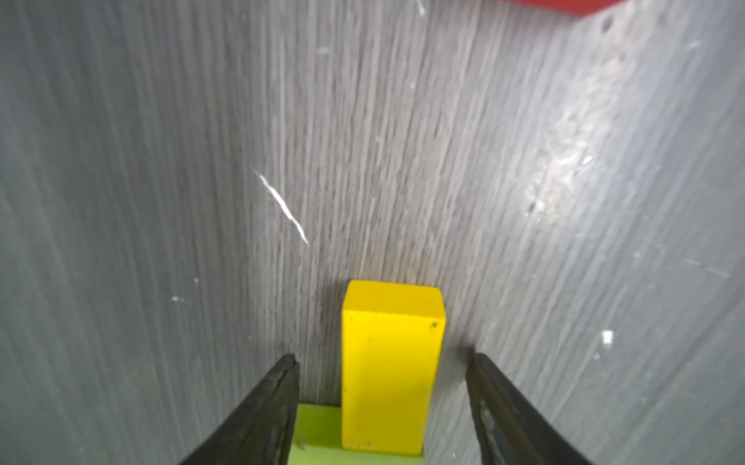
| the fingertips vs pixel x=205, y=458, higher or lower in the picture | higher |
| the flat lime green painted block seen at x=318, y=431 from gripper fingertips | 4 cm |
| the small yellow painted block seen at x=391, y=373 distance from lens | 8 cm |
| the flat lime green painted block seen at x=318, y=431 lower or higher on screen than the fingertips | lower |
